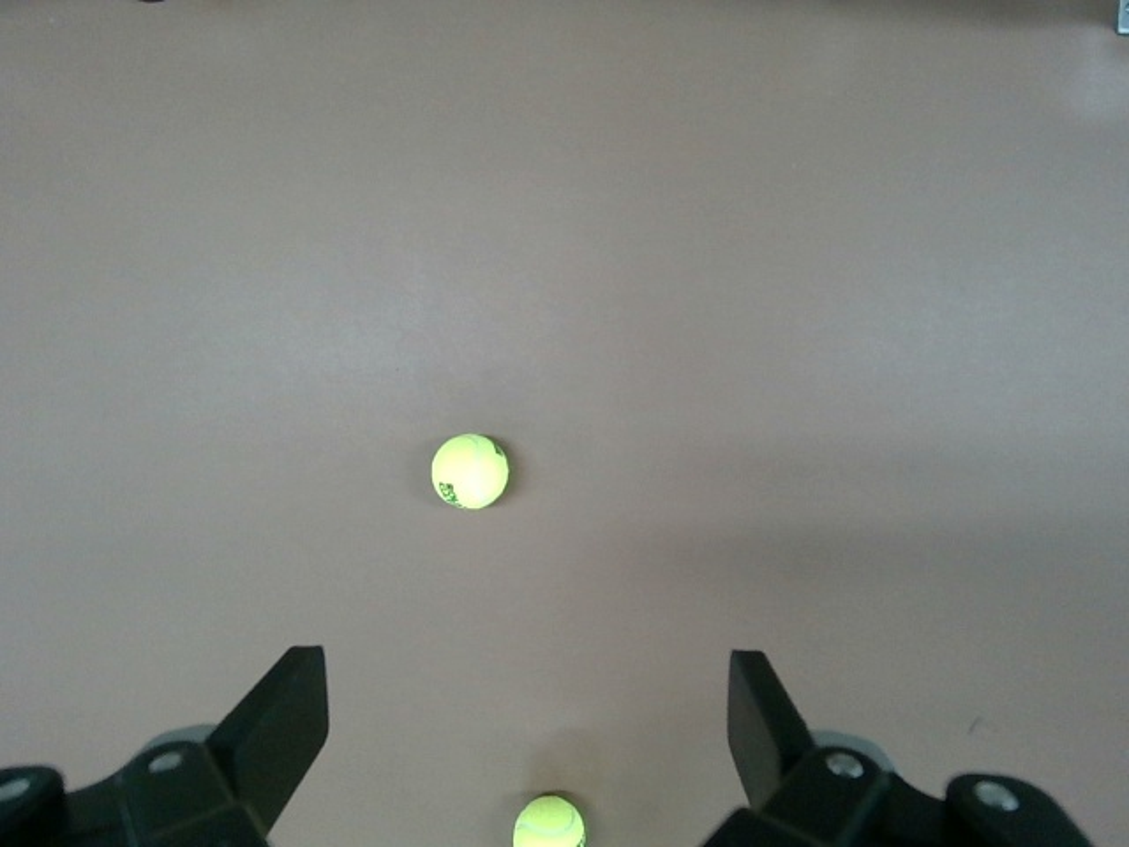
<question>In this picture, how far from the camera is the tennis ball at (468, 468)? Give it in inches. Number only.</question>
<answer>23.3</answer>
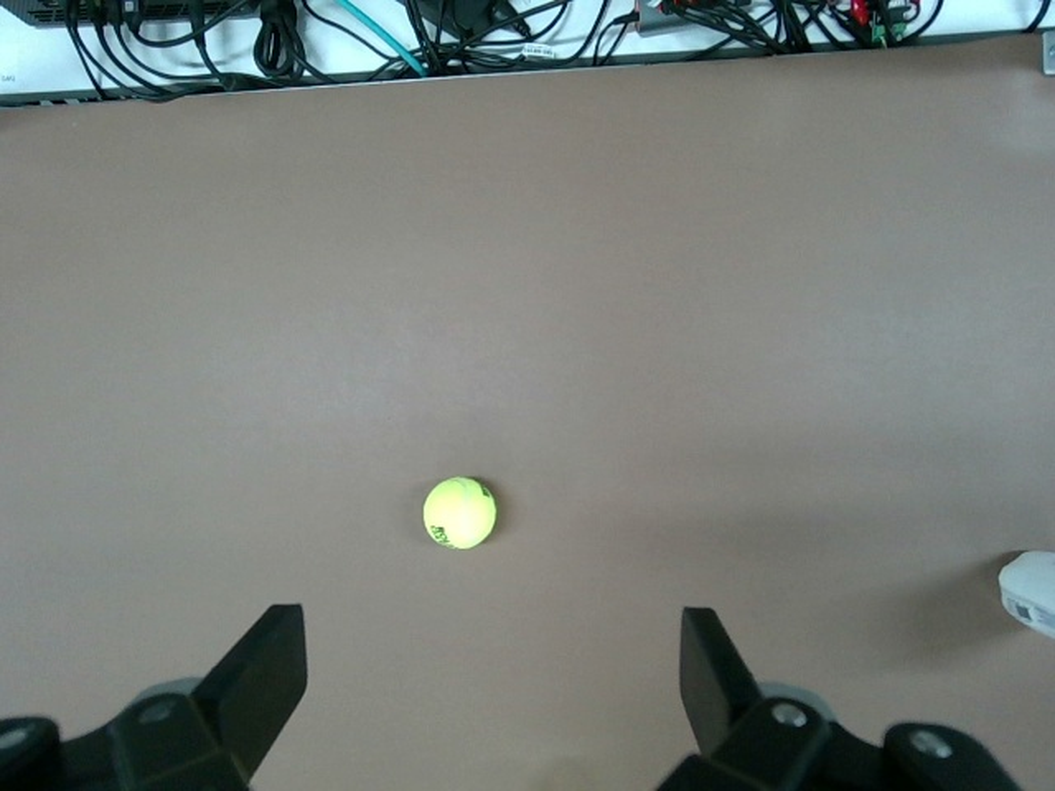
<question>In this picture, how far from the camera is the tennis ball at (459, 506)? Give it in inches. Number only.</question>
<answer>23.1</answer>
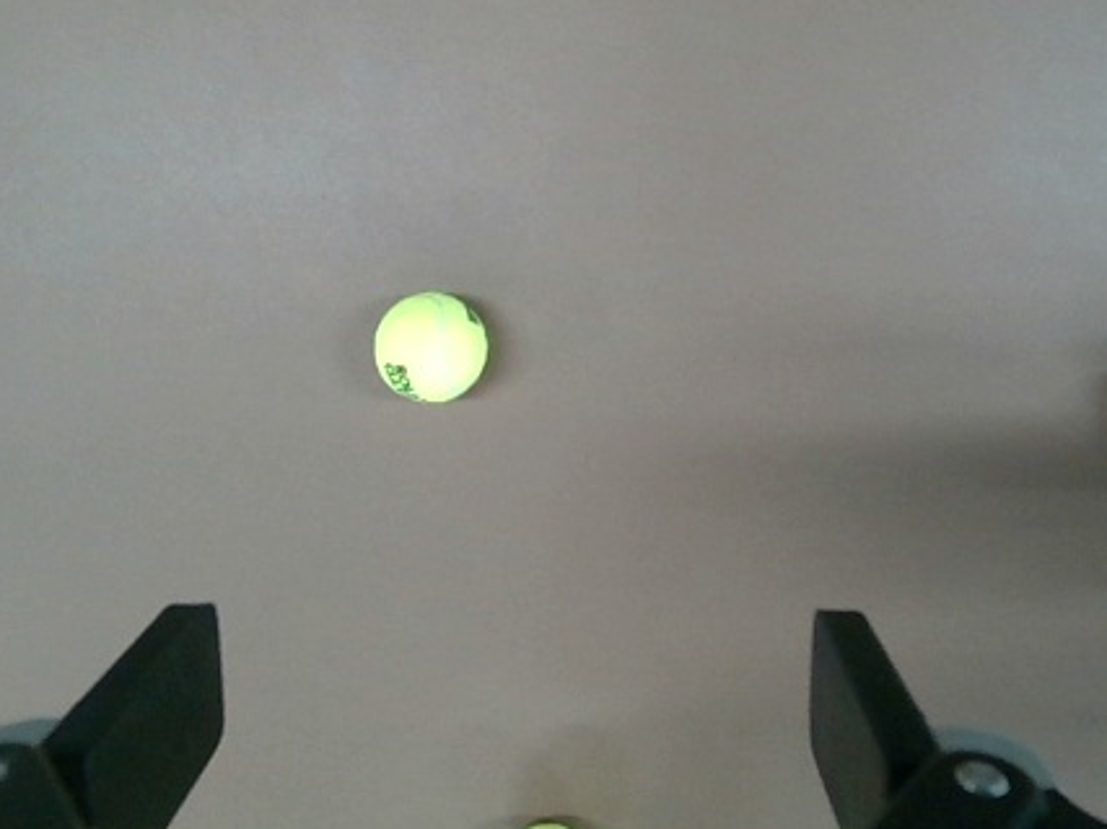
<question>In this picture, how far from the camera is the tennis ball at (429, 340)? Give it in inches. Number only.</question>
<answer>23.3</answer>
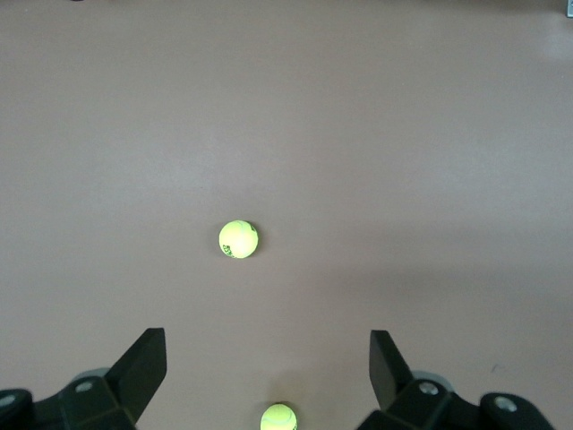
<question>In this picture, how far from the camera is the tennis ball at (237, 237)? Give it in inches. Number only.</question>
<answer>23.3</answer>
